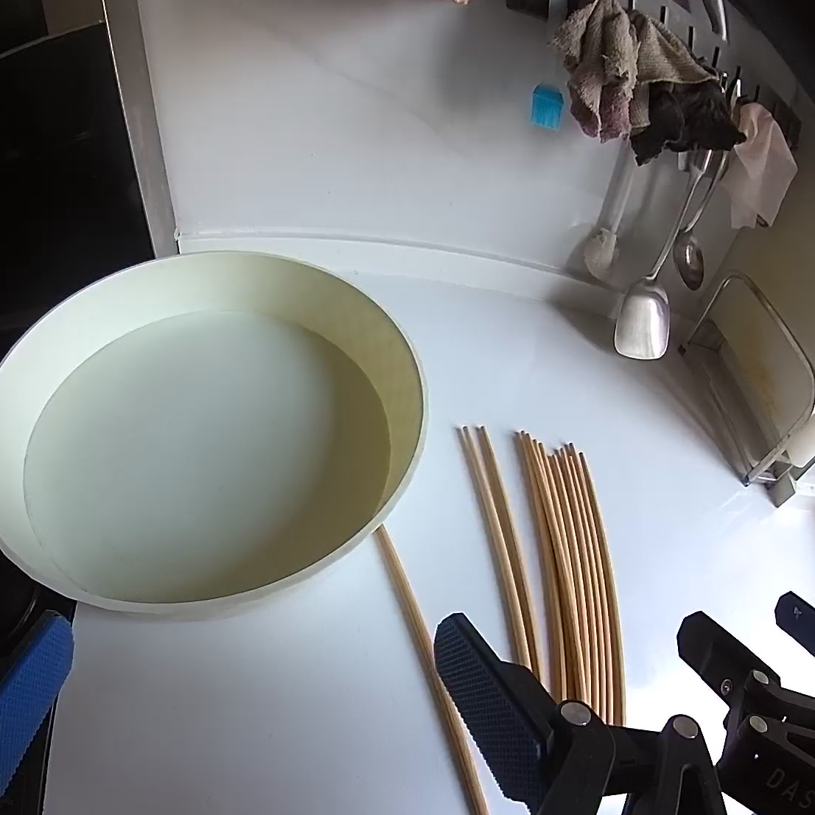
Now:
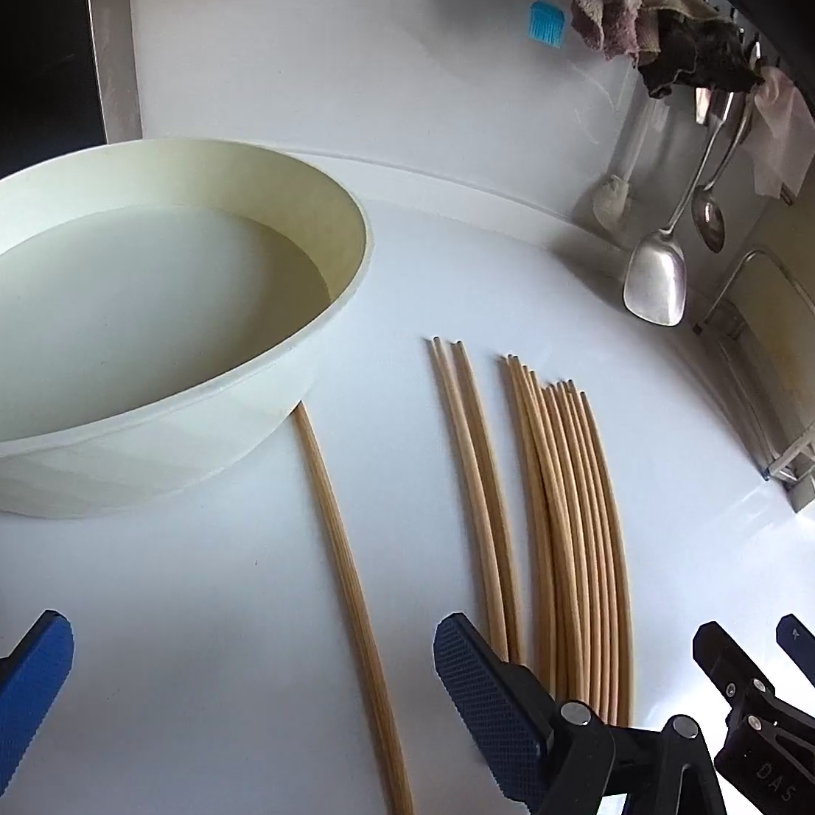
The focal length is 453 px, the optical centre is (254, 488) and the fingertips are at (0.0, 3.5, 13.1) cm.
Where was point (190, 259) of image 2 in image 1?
[261, 374]
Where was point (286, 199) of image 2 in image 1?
[334, 313]
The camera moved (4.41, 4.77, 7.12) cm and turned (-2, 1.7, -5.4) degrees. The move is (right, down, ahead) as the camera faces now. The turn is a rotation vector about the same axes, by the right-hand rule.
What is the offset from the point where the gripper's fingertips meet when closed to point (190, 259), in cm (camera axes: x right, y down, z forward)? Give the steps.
Match in image 1: (261, 374)
Lens distortion: too large to triangulate
Depth by eye ~ 25.2 cm
Right of the camera ~ -3.9 cm
Down from the camera ~ -14.2 cm
From the fingertips = (right, down, depth) - fingertips = (-3.9, -14.2, 25.2) - (0.0, 3.5, 13.1) = (-3.9, -17.7, 12.1) cm
Between the fingers? no
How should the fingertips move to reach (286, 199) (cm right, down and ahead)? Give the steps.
Match in image 1: (334, 313)
Lens distortion: too large to triangulate
Depth by eye ~ 24.8 cm
Right of the camera ~ 2.1 cm
Down from the camera ~ -18.6 cm
From the fingertips = (right, down, depth) - fingertips = (2.1, -18.6, 24.8) - (0.0, 3.5, 13.1) = (2.1, -22.1, 11.7) cm
Between the fingers? no
